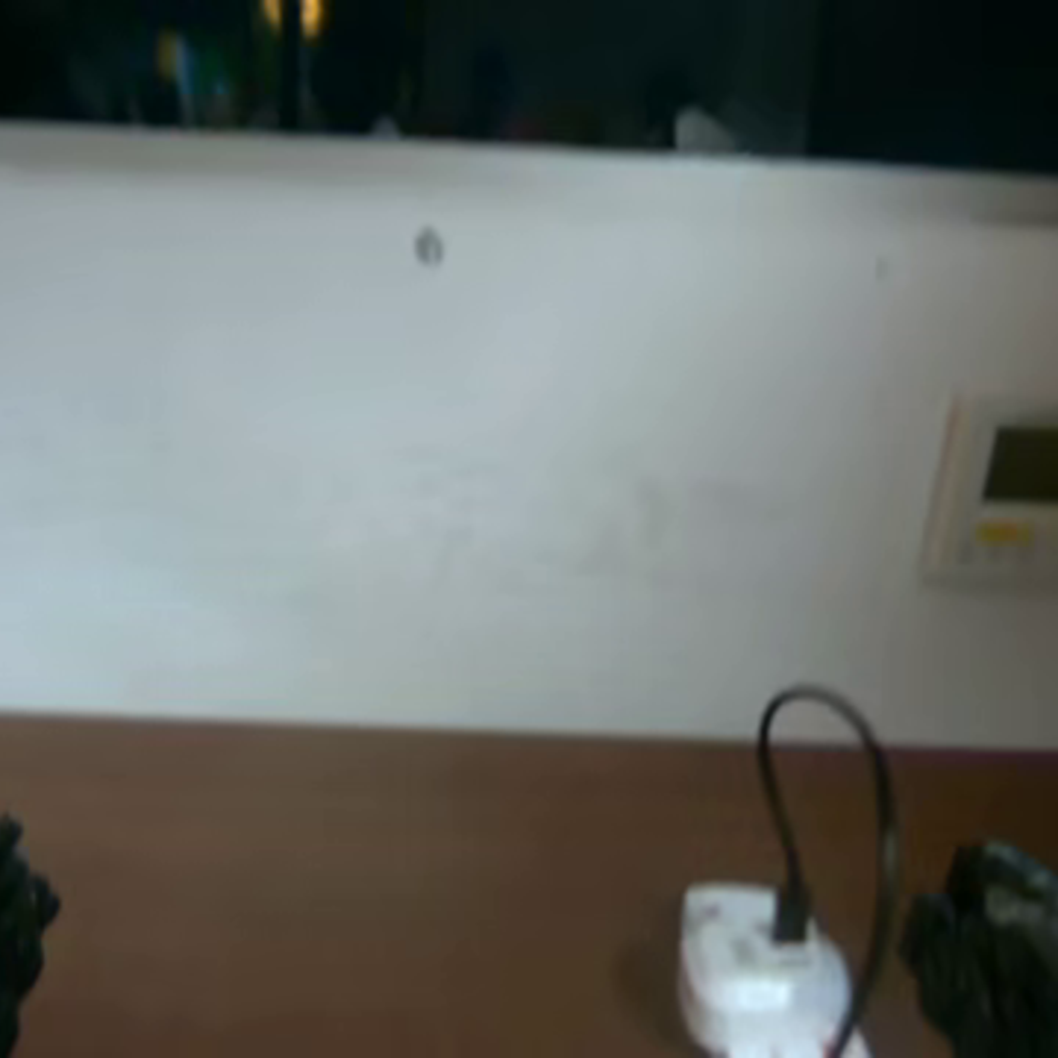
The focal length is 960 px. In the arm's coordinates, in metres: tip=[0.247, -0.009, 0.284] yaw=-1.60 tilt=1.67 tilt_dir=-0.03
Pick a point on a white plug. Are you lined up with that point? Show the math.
White plug: pixel (765, 988)
Going straight down, the gripper lands: below the picture
Error right in the picture ≈ 0.126 m
Error up in the picture ≈ 0.240 m
Picture right, in the arm's axes = (cos(yaw), sin(yaw)) = (cos(-1.60), sin(-1.60)) = (-0.029, -1.000)
Picture up, in the arm's axes = (-sin(yaw), cos(yaw)) = (1.000, -0.029)
Move = error right × picture right + error up × picture up = 0.126 × (-0.029, -1.000) + 0.240 × (1.000, -0.029) = (0.236, -0.133) m
Goal = tip + move = (0.247, -0.009) + (0.236, -0.133) = (0.483, -0.142) m
Distance to move = √(0.236² + (-0.133)²) = 0.271 m
Lined up (within 0.02 m)? 0.271 ≥ 0.02, so no
